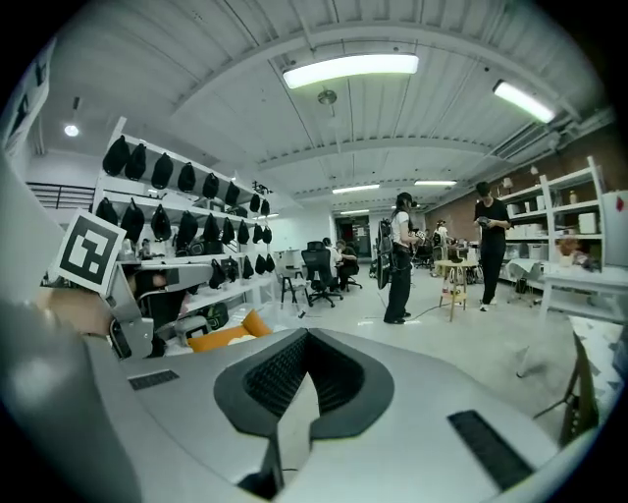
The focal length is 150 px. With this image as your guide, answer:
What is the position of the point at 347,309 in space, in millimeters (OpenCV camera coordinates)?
(612, 854, 2254)

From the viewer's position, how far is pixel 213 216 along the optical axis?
3.915ft

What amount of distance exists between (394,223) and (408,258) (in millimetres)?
444

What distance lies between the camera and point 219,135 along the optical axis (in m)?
1.663

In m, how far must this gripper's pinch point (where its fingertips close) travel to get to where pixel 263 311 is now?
2.007

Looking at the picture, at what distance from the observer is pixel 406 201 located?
5.182 feet

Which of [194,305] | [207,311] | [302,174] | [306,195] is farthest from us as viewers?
[306,195]

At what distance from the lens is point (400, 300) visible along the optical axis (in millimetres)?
1615

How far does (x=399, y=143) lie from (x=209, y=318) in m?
3.809

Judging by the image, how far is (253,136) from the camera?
1876mm

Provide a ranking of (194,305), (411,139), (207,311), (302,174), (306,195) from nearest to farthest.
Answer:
1. (194,305)
2. (207,311)
3. (411,139)
4. (302,174)
5. (306,195)

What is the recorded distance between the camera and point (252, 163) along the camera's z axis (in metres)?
2.528

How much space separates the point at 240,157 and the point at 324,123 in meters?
1.528

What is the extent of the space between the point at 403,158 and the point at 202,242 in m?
3.893

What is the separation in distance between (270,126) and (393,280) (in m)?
2.723

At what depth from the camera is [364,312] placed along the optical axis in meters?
2.091

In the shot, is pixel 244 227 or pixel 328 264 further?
pixel 328 264

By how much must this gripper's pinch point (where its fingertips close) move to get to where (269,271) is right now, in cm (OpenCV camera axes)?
(-58.6, 17.1, 203.7)

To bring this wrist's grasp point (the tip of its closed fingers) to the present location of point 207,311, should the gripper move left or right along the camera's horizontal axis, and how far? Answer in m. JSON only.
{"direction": "left", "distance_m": 1.167}

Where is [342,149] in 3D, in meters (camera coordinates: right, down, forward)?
(0.584, -1.864, 2.235)

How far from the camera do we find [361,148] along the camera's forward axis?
215.8 centimetres

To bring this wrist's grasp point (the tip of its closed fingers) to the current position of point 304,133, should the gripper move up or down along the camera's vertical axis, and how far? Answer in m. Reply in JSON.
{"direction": "up", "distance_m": 2.022}

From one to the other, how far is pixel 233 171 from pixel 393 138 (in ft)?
9.581

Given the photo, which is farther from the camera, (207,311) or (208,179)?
(207,311)

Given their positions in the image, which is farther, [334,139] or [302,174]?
[302,174]

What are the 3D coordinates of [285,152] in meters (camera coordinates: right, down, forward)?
(-0.463, -1.965, 2.460)

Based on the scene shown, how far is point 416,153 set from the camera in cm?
229.9
